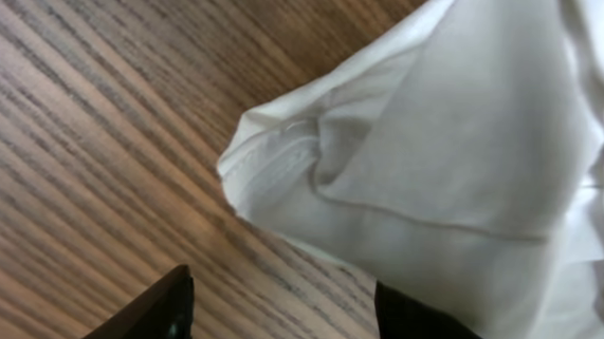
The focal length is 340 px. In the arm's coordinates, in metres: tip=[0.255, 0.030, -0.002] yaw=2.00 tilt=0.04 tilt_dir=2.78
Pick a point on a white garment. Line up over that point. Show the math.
White garment: pixel (431, 166)
Where the gripper would land: (283, 255)
Offset right in the picture ≈ 0.040 m
Offset up in the picture ≈ 0.031 m
Picture right, in the arm's axes = (cos(yaw), sin(yaw)) = (cos(2.00), sin(2.00)) = (-0.416, 0.909)
Picture up, in the arm's axes = (-sin(yaw), cos(yaw)) = (-0.909, -0.416)
Move = offset right * picture right + offset up * picture up = 0.040 * (-0.416, 0.909) + 0.031 * (-0.909, -0.416) = (-0.045, 0.023) m
New position = tip + move = (0.255, 0.030) + (-0.045, 0.023) = (0.210, 0.053) m
Distance to move = sqrt((-0.045)^2 + 0.023^2) = 0.051 m
Already lined up (within 0.02 m)? 0.051 >= 0.02, so no
